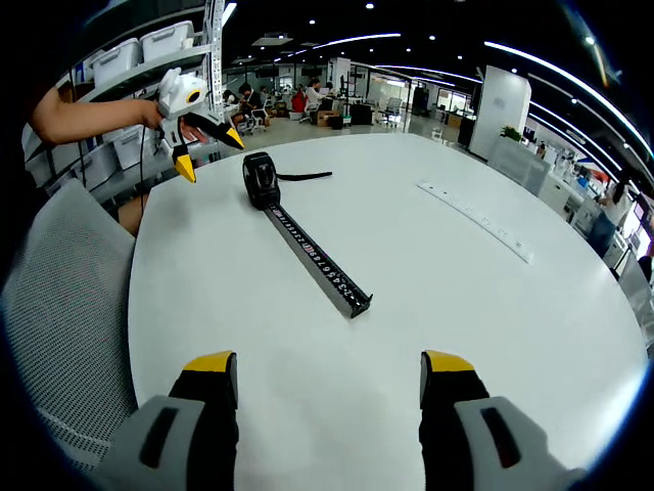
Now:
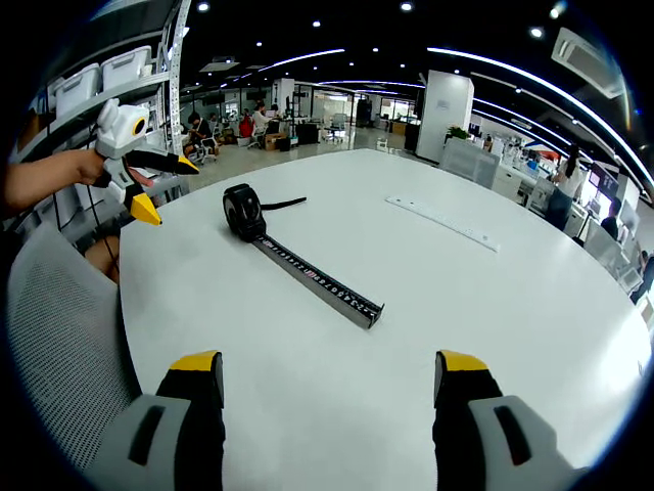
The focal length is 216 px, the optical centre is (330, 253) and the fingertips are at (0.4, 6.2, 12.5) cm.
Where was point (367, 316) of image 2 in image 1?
[351, 304]
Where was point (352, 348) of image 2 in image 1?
[326, 335]
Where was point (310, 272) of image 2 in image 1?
[308, 247]
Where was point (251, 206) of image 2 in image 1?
[265, 174]
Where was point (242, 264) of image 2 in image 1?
[251, 231]
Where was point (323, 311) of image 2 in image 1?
[311, 290]
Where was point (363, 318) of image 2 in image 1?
[347, 306]
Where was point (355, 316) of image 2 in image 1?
[340, 302]
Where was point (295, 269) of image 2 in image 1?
[295, 242]
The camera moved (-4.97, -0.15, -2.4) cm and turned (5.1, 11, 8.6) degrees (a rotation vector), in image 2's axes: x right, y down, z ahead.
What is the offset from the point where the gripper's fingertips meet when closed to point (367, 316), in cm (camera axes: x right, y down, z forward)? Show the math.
Same point in image 1: (351, 304)
Lens distortion: small
Without the rotation = (351, 304) rotated by (-5.1, -11, -8.6) degrees = (319, 324)
Shift in x = 319 - 367 = -48 px
Pixels from centre = 319 - 330 = -11 px
Depth = (focal length * move right - pixels from centre * move ahead) / shift = (216 * (-4.97) - (-11) * (-2.4)) / (-48) = (-1073.52 - 26.4) / (-48) = -1099.92 / (-48) = 22.9 cm
Right of the camera: about 4.0 cm
Down from the camera: about 7.0 cm
Offset = (right, down, depth) - fingertips = (4.0, 7.0, 22.9) - (0.4, 6.2, 12.5) = (3.6, 0.8, 10.4) cm
Between the fingers? no
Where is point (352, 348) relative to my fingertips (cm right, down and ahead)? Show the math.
Same point in image 1: (326, 335)
Lens distortion: small
Without the rotation = (326, 335) rotated by (-5.1, -11, -8.6) degrees = (298, 362)
Shift in x = 298 - 352 = -54 px
Pixels from centre = 298 - 330 = -32 px
Depth = (focal length * move right - pixels from centre * move ahead) / shift = (216 * (-4.97) - (-32) * (-2.4)) / (-54) = (-1073.52 - 76.8) / (-54) = -1150.32 / (-54) = 21.3 cm
Right of the camera: about 2.2 cm
Down from the camera: about 10.1 cm
Offset = (right, down, depth) - fingertips = (2.2, 10.1, 21.3) - (0.4, 6.2, 12.5) = (1.8, 3.9, 8.8) cm
Between the fingers? no
